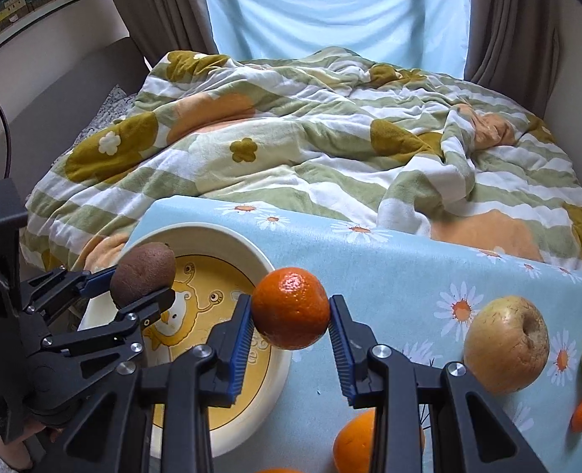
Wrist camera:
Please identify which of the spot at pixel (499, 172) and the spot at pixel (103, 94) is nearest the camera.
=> The spot at pixel (499, 172).
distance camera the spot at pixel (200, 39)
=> 95.6 centimetres.
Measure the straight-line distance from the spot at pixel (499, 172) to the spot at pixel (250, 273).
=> 68.1 centimetres.
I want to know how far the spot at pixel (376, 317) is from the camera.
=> 18.8 centimetres.
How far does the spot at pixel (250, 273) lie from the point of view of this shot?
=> 20.6 centimetres.
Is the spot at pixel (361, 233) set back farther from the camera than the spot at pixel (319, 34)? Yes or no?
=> No.
